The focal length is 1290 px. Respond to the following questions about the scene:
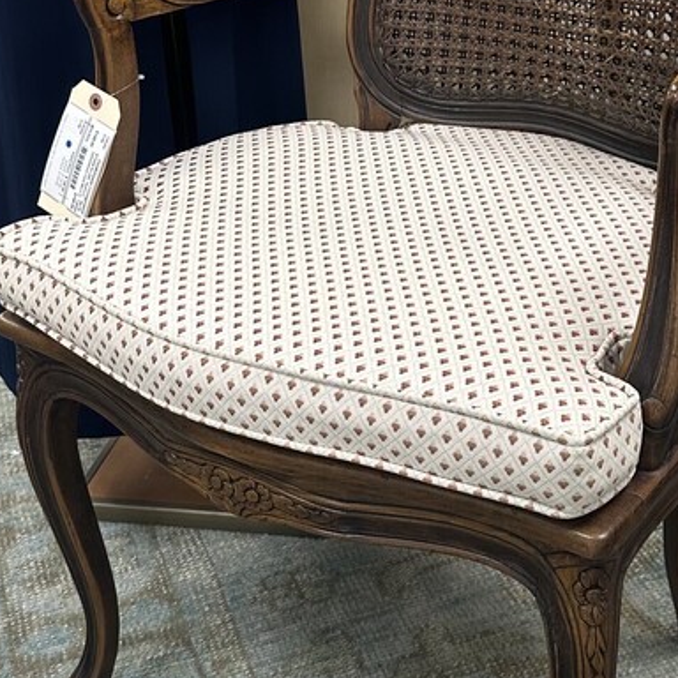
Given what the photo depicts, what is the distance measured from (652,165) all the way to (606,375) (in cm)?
42

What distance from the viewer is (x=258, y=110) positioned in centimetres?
161

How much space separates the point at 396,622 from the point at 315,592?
0.35ft

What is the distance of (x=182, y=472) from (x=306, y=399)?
182 millimetres

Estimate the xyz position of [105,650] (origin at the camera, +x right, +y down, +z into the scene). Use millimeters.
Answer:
(-230, 307, 1315)

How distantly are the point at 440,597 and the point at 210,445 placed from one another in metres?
0.52

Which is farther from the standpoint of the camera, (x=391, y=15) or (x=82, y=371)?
(x=391, y=15)

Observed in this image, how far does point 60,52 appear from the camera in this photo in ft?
4.84

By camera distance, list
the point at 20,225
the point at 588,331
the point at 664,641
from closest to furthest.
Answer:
the point at 588,331, the point at 20,225, the point at 664,641

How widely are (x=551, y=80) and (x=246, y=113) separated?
0.43 m

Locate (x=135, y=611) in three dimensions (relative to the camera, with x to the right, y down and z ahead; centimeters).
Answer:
(-23, 30, 148)

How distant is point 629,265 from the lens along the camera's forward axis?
1042 millimetres

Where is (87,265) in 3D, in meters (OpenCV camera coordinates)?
(-0.21, -0.06, 1.08)

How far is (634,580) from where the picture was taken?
4.84 ft

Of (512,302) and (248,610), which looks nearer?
(512,302)

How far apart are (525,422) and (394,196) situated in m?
0.36

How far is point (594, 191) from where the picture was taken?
46.1 inches

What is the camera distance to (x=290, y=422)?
3.17 ft

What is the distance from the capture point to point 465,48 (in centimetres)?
137

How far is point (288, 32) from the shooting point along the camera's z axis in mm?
1579

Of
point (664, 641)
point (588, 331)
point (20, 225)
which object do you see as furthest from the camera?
point (664, 641)

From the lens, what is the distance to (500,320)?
968 mm
